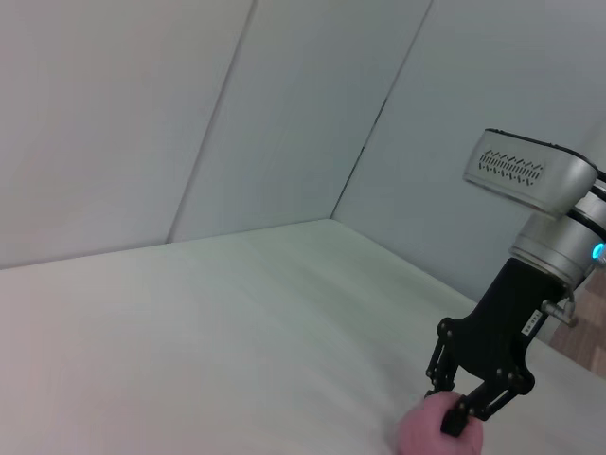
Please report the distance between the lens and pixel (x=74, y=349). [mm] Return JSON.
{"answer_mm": 411}
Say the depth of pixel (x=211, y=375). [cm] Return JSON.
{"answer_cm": 44.3}
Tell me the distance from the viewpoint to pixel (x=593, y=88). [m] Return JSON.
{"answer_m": 0.767}
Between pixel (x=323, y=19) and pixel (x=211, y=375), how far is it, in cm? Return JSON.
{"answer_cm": 42.2}
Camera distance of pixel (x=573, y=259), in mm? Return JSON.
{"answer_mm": 382}
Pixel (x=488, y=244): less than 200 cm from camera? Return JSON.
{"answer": true}
